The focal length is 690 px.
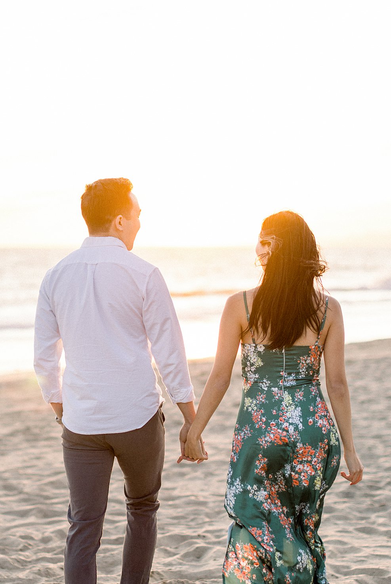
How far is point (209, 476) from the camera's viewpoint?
572 centimetres

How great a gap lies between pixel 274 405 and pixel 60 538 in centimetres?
228

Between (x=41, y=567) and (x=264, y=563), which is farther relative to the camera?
(x=41, y=567)

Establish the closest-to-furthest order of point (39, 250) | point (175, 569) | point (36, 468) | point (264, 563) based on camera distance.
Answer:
point (264, 563) < point (175, 569) < point (36, 468) < point (39, 250)

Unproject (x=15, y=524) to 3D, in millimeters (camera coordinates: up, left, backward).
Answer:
(-1578, 1221, -4615)

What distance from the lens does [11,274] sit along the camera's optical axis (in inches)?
1633

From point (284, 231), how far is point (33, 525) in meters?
2.96

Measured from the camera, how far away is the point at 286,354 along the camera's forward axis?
2799 millimetres

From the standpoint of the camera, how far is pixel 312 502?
283 cm

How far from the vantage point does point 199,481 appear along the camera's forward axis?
559 centimetres

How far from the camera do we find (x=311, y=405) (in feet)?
9.25

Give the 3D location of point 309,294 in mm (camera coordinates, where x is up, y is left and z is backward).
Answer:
(-11, -452, -2769)

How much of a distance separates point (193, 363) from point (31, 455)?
555 cm

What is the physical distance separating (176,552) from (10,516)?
134 centimetres

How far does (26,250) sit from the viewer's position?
7289cm

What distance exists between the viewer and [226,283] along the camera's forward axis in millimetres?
38789

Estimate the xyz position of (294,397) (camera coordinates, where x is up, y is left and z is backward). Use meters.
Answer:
(-0.43, -0.40, -2.81)

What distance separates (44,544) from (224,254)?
67.3 metres

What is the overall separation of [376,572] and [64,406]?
6.92 feet

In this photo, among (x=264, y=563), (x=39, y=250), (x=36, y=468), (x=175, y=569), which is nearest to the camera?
(x=264, y=563)

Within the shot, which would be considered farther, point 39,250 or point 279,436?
point 39,250

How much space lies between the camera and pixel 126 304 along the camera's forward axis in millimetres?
2714
